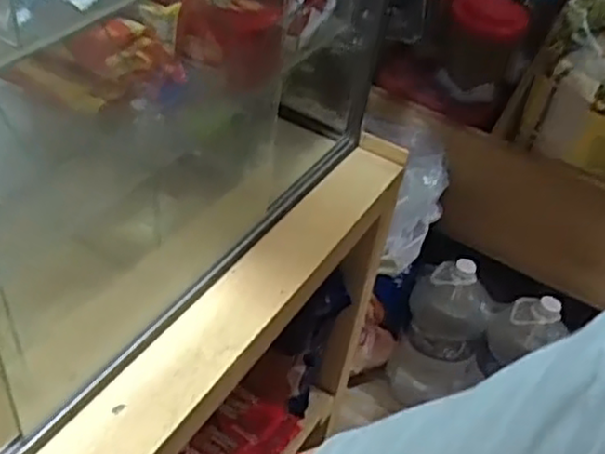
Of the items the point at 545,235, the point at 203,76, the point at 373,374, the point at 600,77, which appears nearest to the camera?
the point at 203,76

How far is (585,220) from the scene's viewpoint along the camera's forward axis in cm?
143.9

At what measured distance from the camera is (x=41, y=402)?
0.524 m

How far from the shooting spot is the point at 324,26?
2.262 feet

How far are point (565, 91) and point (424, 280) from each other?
448mm

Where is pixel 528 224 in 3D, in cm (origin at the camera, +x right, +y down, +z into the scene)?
(45.1, -0.2, 147.1)

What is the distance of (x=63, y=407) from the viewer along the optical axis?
0.524 metres

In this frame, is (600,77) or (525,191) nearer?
(600,77)

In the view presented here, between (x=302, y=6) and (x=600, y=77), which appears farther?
(x=600, y=77)

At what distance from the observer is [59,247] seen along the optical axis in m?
0.629

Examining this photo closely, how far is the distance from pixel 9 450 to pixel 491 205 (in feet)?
3.862

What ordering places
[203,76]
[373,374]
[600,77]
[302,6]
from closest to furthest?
[203,76] → [302,6] → [600,77] → [373,374]

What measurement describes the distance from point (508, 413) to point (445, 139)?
122.6cm

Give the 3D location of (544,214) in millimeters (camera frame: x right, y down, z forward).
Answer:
(478, -22, 1458)

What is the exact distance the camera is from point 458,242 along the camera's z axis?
151.1 centimetres

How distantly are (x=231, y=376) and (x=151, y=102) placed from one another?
236mm

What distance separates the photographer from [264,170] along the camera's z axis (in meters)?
0.774

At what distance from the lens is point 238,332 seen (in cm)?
59.4

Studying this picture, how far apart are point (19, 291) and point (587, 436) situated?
0.517 m

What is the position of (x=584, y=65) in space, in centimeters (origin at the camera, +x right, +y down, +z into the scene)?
(49.9, -28.5, 132.9)

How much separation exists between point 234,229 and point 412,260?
75.5 centimetres

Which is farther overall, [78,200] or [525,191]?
[525,191]

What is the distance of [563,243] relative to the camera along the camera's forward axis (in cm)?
145.3
